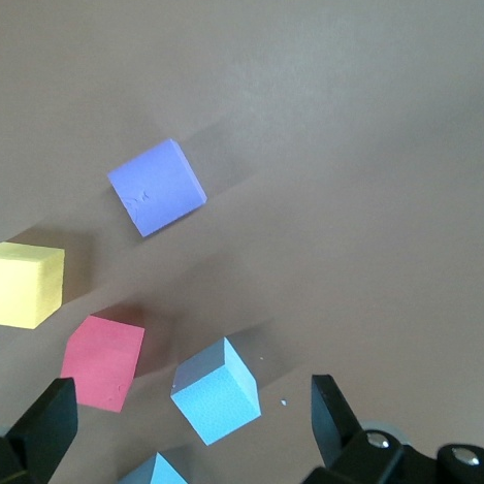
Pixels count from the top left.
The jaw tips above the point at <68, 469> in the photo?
Yes.

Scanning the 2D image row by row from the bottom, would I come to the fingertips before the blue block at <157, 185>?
Yes.

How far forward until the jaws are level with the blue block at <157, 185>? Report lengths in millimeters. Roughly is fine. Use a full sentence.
The fingertips would draw even with the blue block at <157, 185> after a forward move of 173 millimetres.

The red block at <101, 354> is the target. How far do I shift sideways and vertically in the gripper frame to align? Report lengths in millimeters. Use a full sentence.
To line the gripper up with the red block at <101, 354> in its own frame, it should move 92 millimetres left and 64 millimetres down.

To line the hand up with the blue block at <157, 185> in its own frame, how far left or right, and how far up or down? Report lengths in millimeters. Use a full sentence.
To center the blue block at <157, 185> on the tool axis, the gripper moves 39 millimetres left and 83 millimetres up.

